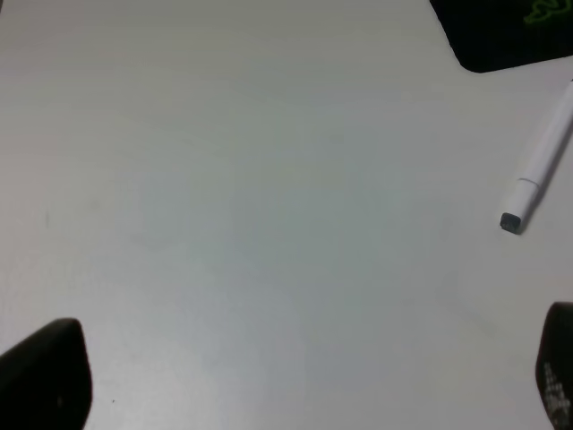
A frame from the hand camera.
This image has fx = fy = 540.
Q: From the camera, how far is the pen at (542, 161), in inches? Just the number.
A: 16.0
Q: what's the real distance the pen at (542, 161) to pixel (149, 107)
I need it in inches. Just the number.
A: 12.3
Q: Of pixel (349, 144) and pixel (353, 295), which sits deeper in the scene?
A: pixel (349, 144)
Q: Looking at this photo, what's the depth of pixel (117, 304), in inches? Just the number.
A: 14.5
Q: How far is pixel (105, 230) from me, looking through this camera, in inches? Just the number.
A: 15.7
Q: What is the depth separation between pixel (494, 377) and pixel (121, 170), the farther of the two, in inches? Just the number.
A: 4.0
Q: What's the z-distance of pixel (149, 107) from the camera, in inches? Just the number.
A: 18.2
